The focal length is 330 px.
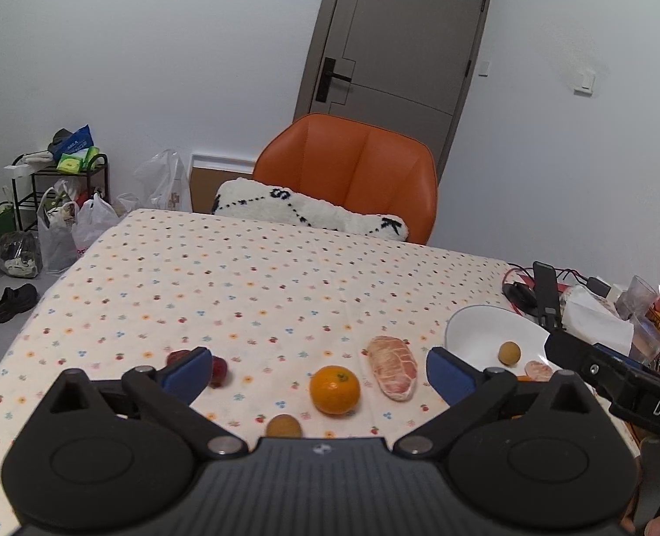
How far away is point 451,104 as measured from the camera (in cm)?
153.9

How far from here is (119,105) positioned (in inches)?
50.18

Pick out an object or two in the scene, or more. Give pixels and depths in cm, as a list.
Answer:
- counter (246, 282): 35.5 cm

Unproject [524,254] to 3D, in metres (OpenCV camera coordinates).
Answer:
(0.757, -0.055, 1.107)

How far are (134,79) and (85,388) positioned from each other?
1.783 meters

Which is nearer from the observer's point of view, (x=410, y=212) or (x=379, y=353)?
(x=379, y=353)

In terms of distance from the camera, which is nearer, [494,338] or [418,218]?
[494,338]

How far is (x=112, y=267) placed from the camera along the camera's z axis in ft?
1.035

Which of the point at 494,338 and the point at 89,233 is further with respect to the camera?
the point at 89,233

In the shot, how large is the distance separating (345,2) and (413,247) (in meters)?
1.414

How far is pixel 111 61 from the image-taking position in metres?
1.134

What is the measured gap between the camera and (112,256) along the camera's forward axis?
13.02 inches

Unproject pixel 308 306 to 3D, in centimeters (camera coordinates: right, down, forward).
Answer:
(-2.3, 4.1, 34.8)

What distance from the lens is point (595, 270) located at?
2.550 feet

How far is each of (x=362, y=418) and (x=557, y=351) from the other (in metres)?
0.155

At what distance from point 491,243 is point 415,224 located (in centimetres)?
76.0

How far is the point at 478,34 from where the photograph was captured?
1.312 meters

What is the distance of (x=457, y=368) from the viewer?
10.7cm
